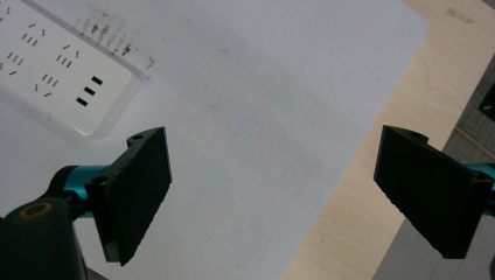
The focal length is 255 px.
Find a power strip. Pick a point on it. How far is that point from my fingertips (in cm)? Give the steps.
Where the fingertips would meet: at (266, 154), depth ≈ 11.2 cm
Power strip: at (59, 70), depth ≈ 27.5 cm
Forward = object depth - fingertip depth = 27.5 - 11.2 = 16.3 cm
Right of the fingertips ≈ -21.3 cm
Down from the fingertips ≈ -8.2 cm
Distance = √(forward² + right² + down²) = √(16.3² + (-21.3)² + (-8.2)²) = 28.0 cm
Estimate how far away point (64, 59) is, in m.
0.276
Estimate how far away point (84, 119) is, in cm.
27.5
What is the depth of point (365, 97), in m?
0.337
